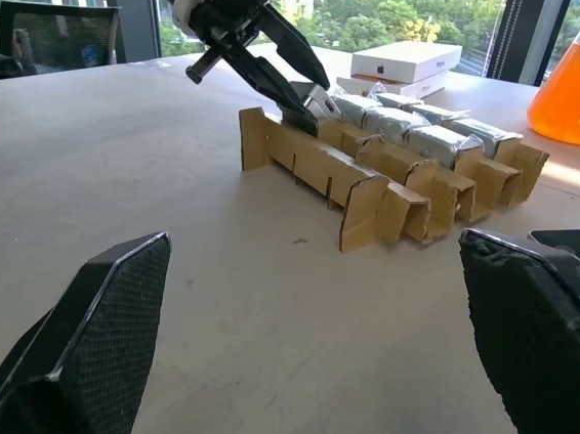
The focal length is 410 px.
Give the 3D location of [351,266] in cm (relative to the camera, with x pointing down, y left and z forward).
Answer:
(2.8, -3.5, 23.0)

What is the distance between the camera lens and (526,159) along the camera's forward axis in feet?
0.959

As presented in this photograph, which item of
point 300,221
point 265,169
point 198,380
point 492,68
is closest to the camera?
point 198,380

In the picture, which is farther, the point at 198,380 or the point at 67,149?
the point at 67,149

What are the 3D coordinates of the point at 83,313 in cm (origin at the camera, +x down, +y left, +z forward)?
(1.5, 3.2, 6.2)

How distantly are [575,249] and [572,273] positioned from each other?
192mm

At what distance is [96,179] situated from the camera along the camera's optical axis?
0.307 m

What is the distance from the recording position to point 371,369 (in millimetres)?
169

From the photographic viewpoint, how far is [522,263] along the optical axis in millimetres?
75

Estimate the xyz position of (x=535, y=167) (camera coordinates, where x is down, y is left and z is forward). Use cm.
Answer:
(-3.5, -17.3, 29.0)

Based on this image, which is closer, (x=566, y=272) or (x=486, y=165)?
(x=566, y=272)

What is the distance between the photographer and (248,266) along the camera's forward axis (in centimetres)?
22.5

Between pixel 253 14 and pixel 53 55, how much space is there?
106.3 cm

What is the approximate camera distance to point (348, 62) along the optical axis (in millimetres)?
683

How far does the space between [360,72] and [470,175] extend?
0.902ft

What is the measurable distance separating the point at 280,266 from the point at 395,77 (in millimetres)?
352

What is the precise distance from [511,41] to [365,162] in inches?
32.76

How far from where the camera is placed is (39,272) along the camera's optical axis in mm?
213

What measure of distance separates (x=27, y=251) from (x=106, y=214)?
2.07 inches

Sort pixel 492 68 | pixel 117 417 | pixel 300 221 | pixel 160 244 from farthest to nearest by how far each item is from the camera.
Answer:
pixel 492 68
pixel 300 221
pixel 160 244
pixel 117 417

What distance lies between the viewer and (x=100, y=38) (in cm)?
108.2

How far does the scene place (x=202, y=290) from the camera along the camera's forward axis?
20.7 cm

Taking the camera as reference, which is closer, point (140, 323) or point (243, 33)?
point (140, 323)
